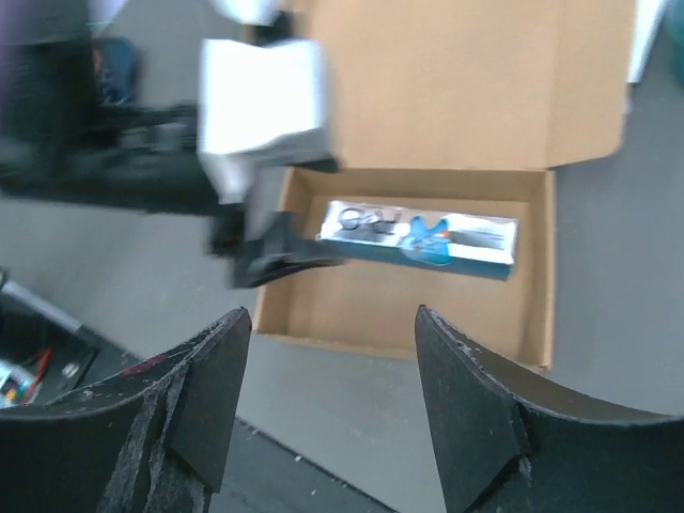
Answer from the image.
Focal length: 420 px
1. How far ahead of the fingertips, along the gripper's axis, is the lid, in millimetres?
approximately 297 mm
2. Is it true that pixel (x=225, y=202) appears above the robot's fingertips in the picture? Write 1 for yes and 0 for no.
1
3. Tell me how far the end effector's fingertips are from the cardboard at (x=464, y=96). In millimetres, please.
approximately 318 mm
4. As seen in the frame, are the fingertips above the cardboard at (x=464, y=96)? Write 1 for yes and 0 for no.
0
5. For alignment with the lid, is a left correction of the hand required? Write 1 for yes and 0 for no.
0
